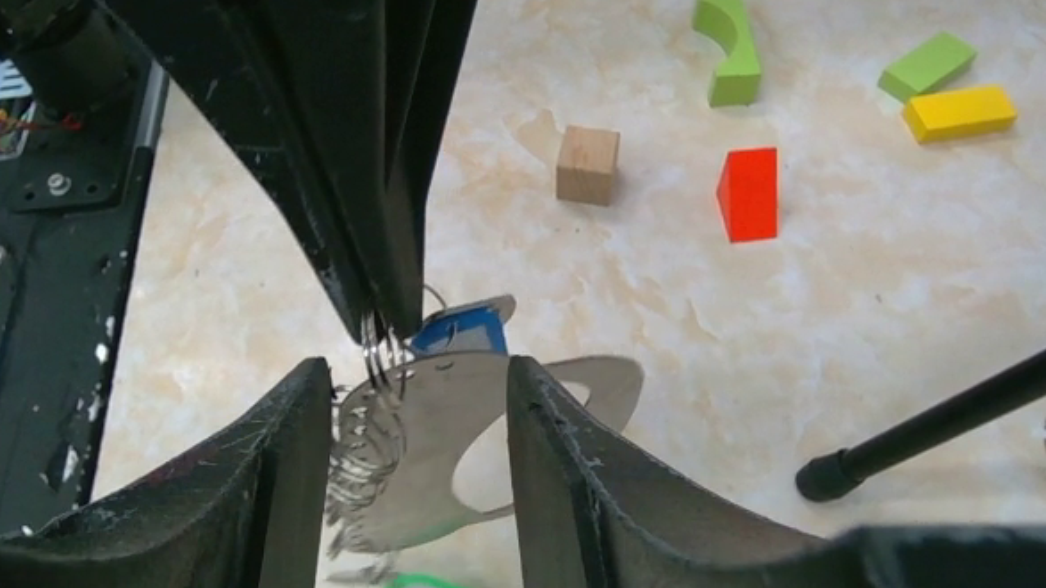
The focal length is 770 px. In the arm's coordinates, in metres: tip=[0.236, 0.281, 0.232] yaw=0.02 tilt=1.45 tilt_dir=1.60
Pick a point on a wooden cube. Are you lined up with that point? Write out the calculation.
Wooden cube: at (588, 148)
Going straight down, the gripper lands at: (440, 463)
Offset right in the image ≈ 0.070 m
Offset up in the image ≈ 0.218 m
Image right, in the arm's axes = (cos(yaw), sin(yaw)) = (cos(0.02), sin(0.02)) = (1.000, 0.020)
Image up, in the arm's axes = (-sin(yaw), cos(yaw)) = (-0.020, 1.000)
Move = offset right × image right + offset up × image up = 0.070 × (1.000, 0.020) + 0.218 × (-0.020, 1.000) = (0.066, 0.219) m
Target = tip + move = (0.236, 0.281) + (0.066, 0.219) = (0.302, 0.500) m
Distance to move = √(0.066² + 0.219²) = 0.229 m
Lined up (within 0.02 m)? 0.229 ≥ 0.02, so no
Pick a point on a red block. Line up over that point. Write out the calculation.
Red block: at (747, 186)
Going straight down, the gripper lands at: (440, 463)
Offset right in the image ≈ 0.150 m
Offset up in the image ≈ 0.192 m
Image right, in the arm's axes = (cos(yaw), sin(yaw)) = (cos(0.02), sin(0.02)) = (1.000, 0.020)
Image up, in the arm's axes = (-sin(yaw), cos(yaw)) = (-0.020, 1.000)
Move = offset right × image right + offset up × image up = 0.150 × (1.000, 0.020) + 0.192 × (-0.020, 1.000) = (0.146, 0.195) m
Target = tip + move = (0.236, 0.281) + (0.146, 0.195) = (0.382, 0.476) m
Distance to move = √(0.146² + 0.195²) = 0.244 m
Lined up to begin with (within 0.02 m)? 0.244 ≥ 0.02, so no
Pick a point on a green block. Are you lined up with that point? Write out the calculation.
Green block: at (936, 61)
Going straight down, the gripper lands at: (440, 463)
Offset right in the image ≈ 0.279 m
Offset up in the image ≈ 0.278 m
Image right, in the arm's axes = (cos(yaw), sin(yaw)) = (cos(0.02), sin(0.02)) = (1.000, 0.020)
Image up, in the arm's axes = (-sin(yaw), cos(yaw)) = (-0.020, 1.000)
Move = offset right × image right + offset up × image up = 0.279 × (1.000, 0.020) + 0.278 × (-0.020, 1.000) = (0.273, 0.284) m
Target = tip + move = (0.236, 0.281) + (0.273, 0.284) = (0.509, 0.565) m
Distance to move = √(0.273² + 0.284²) = 0.394 m
Lined up (within 0.02 m)? 0.394 ≥ 0.02, so no
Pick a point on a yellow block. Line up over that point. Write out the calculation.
Yellow block: at (966, 113)
Going straight down, the gripper lands at: (440, 463)
Offset right in the image ≈ 0.282 m
Offset up in the image ≈ 0.238 m
Image right, in the arm's axes = (cos(yaw), sin(yaw)) = (cos(0.02), sin(0.02)) = (1.000, 0.020)
Image up, in the arm's axes = (-sin(yaw), cos(yaw)) = (-0.020, 1.000)
Move = offset right × image right + offset up × image up = 0.282 × (1.000, 0.020) + 0.238 × (-0.020, 1.000) = (0.277, 0.244) m
Target = tip + move = (0.236, 0.281) + (0.277, 0.244) = (0.513, 0.525) m
Distance to move = √(0.277² + 0.244²) = 0.369 m
Lined up to begin with (within 0.02 m)? 0.369 ≥ 0.02, so no
